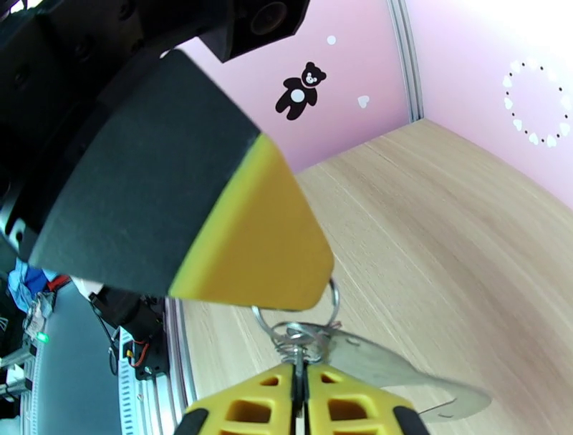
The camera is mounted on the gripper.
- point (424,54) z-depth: 62 cm
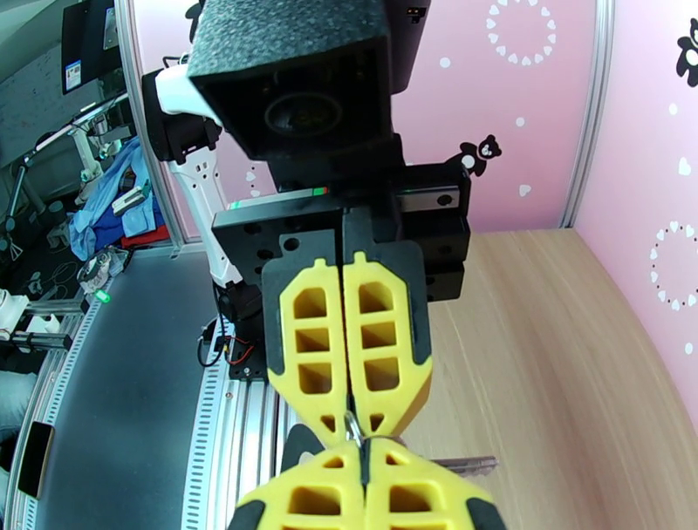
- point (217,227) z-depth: 13 cm
